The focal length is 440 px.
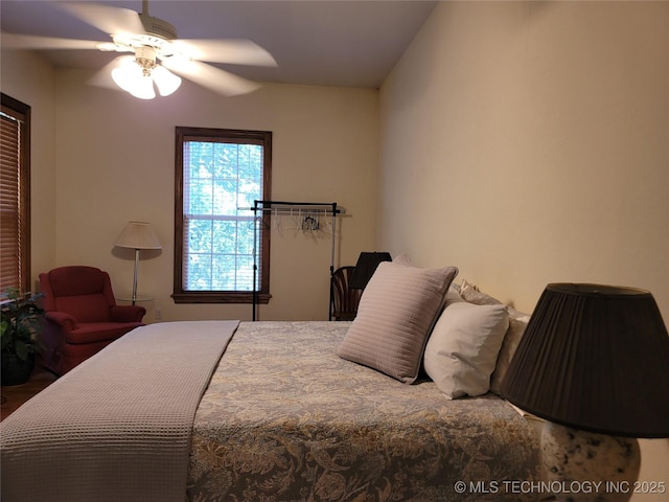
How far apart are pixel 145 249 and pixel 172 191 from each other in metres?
0.64

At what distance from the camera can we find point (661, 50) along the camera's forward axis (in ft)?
3.88

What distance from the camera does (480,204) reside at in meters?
2.28

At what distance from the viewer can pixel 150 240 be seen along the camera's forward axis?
13.9ft

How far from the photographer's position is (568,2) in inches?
62.6

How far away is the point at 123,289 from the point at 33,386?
4.02 feet

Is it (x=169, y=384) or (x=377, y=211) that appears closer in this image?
(x=169, y=384)

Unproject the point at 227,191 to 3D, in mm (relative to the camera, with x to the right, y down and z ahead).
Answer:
(-1107, -610, 4555)

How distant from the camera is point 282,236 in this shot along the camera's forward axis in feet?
15.2

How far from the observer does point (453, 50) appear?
2646mm

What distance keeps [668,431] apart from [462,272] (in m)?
1.73

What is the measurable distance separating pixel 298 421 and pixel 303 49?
3.19m

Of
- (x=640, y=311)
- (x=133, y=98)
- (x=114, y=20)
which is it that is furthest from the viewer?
(x=133, y=98)

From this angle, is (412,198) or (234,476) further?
(412,198)

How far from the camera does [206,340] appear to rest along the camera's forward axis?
7.23ft

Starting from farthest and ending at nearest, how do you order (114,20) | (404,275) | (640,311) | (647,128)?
(114,20)
(404,275)
(647,128)
(640,311)

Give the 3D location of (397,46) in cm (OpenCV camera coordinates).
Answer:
(51, -165, 356)

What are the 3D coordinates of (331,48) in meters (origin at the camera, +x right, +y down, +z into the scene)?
(-0.02, -1.66, 3.63)

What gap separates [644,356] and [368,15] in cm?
291

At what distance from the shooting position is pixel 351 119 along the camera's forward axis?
184 inches

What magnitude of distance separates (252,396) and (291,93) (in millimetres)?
3723

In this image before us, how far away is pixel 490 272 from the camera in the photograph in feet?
7.14

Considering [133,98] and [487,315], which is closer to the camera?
[487,315]
